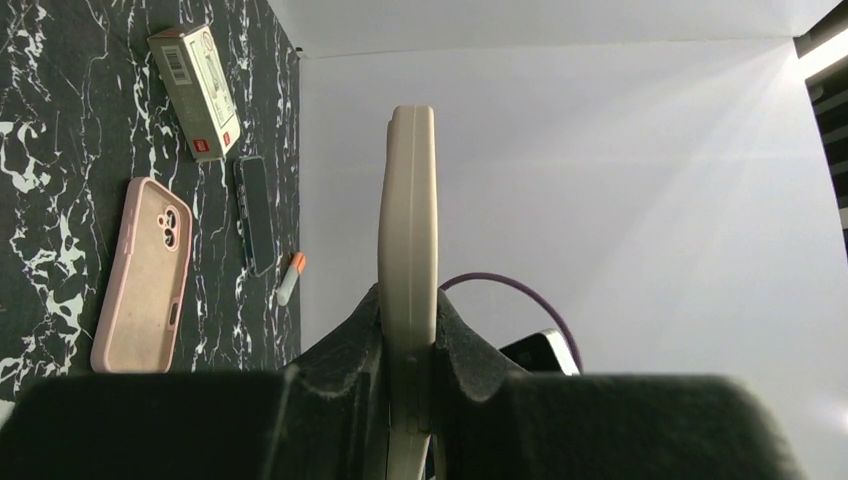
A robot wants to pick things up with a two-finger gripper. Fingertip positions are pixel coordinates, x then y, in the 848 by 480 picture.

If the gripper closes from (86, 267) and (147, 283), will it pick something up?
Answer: Yes

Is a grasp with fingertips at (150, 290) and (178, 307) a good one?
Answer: Yes

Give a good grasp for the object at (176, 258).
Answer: [[137, 277], [187, 287]]

